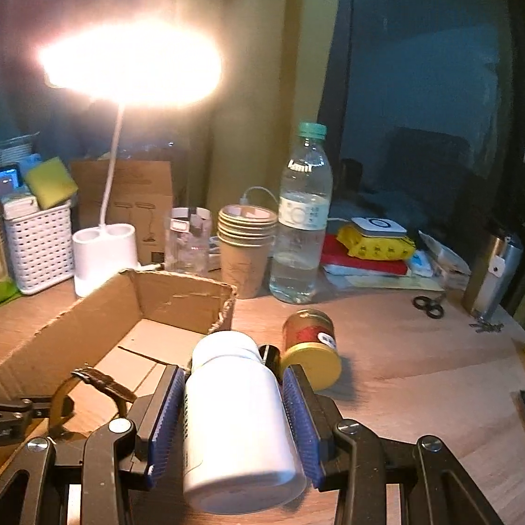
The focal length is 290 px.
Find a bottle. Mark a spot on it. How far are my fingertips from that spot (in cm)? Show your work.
Where the fingertips would meet: pixel (236, 375), depth ≈ 12.9 cm
Bottle: pixel (308, 177), depth ≈ 30.4 cm
Ahead = object depth - fingertip depth = 30.4 - 12.9 = 17.5 cm
Right of the fingertips ≈ 8.5 cm
Down from the fingertips ≈ -17.3 cm
Distance = sqrt(ahead^2 + right^2 + down^2) = sqrt(17.5^2 + 8.5^2 + (-17.3)^2) = 26.0 cm
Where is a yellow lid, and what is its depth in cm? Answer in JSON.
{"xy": [318, 360], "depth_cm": 23.5}
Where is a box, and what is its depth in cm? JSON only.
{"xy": [142, 185], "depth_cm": 36.5}
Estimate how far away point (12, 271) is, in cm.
32.3
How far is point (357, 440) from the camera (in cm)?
6.7
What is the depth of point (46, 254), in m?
0.337
